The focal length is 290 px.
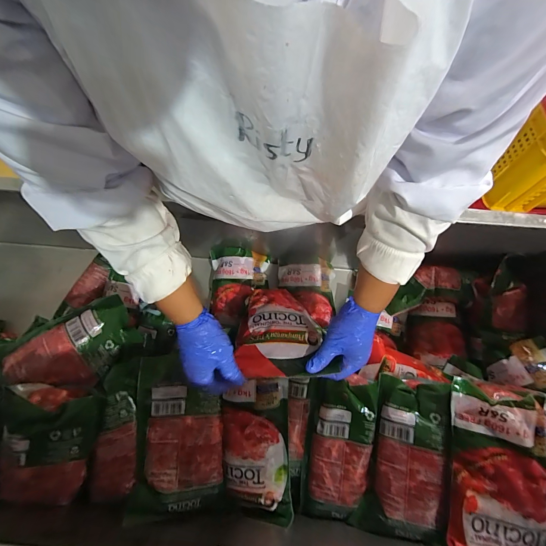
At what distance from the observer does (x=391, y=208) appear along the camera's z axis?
31.8 cm

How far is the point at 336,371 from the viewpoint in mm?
418

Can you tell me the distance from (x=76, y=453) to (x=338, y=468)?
38.3cm

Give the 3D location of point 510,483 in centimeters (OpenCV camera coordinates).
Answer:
(29.9, 26.5, 36.7)

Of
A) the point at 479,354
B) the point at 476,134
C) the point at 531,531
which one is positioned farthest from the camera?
the point at 479,354

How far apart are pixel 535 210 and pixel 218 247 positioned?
100.3 centimetres

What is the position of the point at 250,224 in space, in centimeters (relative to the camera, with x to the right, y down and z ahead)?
(-2.7, -5.9, 35.3)

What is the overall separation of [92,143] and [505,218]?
1.884ft

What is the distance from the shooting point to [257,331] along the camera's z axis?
46.6 centimetres

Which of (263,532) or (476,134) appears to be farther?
(263,532)

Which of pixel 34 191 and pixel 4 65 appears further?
pixel 34 191

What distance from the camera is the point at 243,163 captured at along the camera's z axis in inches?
10.11

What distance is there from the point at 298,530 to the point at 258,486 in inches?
3.33

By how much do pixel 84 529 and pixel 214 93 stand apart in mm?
545

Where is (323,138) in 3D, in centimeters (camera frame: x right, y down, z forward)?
(3.5, -9.2, 20.0)

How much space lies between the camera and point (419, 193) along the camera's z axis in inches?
11.32

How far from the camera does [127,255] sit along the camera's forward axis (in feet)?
1.033

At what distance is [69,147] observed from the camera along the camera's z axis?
0.227 meters

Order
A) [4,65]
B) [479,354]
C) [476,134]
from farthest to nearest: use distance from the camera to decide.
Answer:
[479,354] > [476,134] > [4,65]

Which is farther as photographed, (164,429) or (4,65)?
(164,429)

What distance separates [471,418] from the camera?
15.62 inches

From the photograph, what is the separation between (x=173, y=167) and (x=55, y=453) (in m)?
0.430

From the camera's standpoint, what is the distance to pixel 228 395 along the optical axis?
0.446 m
